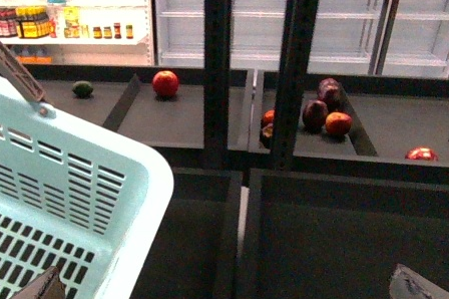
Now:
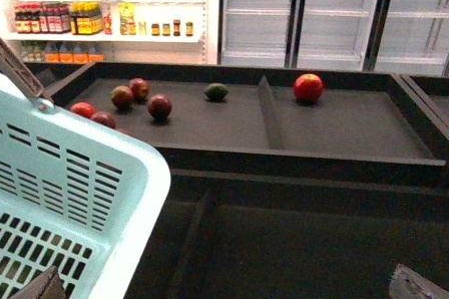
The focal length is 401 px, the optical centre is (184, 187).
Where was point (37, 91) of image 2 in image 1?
[38, 95]
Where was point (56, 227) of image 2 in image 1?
[58, 230]
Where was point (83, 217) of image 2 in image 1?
[85, 221]
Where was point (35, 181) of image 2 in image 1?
[36, 184]
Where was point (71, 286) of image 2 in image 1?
[73, 290]
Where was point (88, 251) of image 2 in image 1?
[90, 255]
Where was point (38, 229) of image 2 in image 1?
[40, 233]
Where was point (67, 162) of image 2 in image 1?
[69, 166]
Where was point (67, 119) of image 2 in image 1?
[69, 123]
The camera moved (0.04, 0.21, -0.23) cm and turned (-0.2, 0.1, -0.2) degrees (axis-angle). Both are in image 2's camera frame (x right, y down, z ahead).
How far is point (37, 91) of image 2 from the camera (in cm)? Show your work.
Match in image 1: (38, 95)
Lens distortion: small
Corrected for the turn = (38, 95) rotated by (0.2, -0.1, 0.2) degrees = (37, 93)
Disparity in y = 93 − 91 = 2 px, too small to triangulate
Depth ≈ 33.8 cm
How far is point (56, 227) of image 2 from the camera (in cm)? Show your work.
Match in image 1: (58, 230)
Lens distortion: small
Corrected for the turn = (58, 230) rotated by (0.2, -0.1, 0.2) degrees = (57, 228)
Disparity in x = 57 − 56 = 1 px, too small to triangulate
Depth ≈ 47.0 cm
